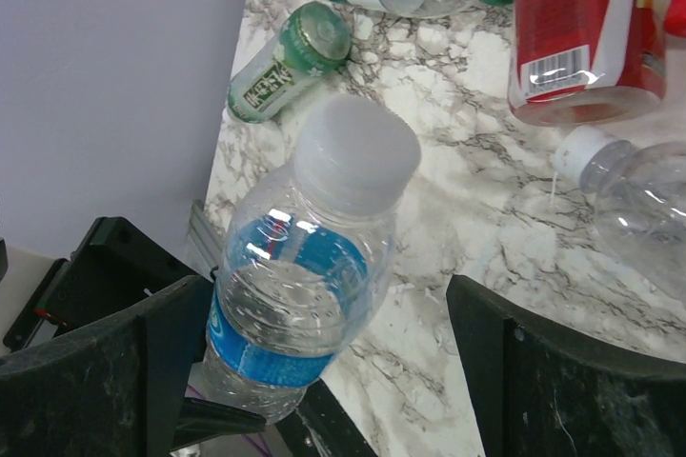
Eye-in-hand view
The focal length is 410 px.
**In a horizontally flipped copy of this photo, is the white cap located at (588,138) to the right or left of the bottle located at (305,271)?**
left

**If the photo were flipped upside down, which of the bottle located at (305,271) or the white cap located at (588,138) would end up nearer the bottom edge?**
the white cap

**From the camera's view, is it false that the white cap located at (588,138) is to the right of the gripper?**
no

